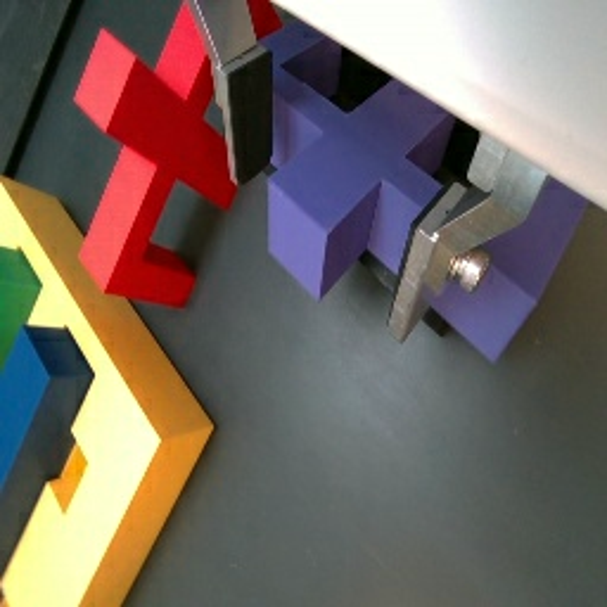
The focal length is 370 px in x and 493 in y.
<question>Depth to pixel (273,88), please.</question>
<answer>17.1 cm</answer>
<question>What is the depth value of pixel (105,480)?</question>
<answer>21.9 cm</answer>
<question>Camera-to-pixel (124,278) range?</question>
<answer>22.0 cm</answer>
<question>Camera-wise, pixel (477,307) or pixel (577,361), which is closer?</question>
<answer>Pixel (477,307)</answer>
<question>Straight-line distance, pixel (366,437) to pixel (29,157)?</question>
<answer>38.0 cm</answer>
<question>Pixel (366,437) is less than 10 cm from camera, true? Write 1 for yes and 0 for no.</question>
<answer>0</answer>
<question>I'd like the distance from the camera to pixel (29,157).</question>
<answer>36.5 cm</answer>
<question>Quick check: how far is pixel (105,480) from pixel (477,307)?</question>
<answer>21.4 cm</answer>
